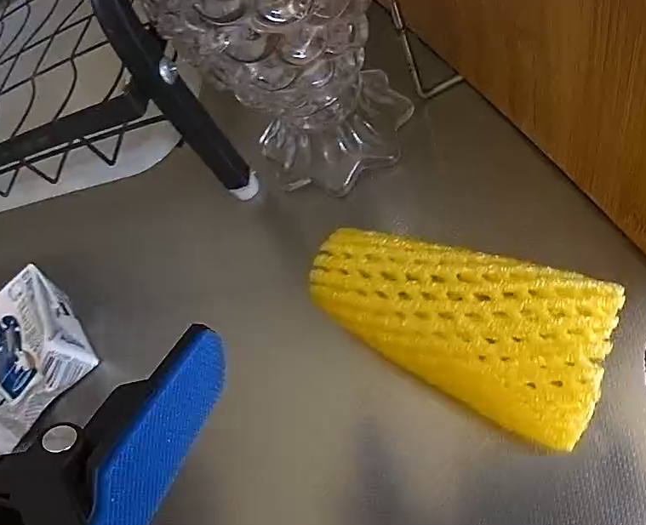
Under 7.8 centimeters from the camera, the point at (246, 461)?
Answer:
Nope.
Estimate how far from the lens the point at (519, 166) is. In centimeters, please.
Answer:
~18.7 centimeters.
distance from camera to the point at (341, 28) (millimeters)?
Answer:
~147 millimeters.
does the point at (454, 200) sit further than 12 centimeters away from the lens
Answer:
Yep.
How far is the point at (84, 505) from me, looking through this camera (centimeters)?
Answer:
~7.0 centimeters.
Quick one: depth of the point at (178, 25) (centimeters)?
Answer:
~14.4 centimeters.
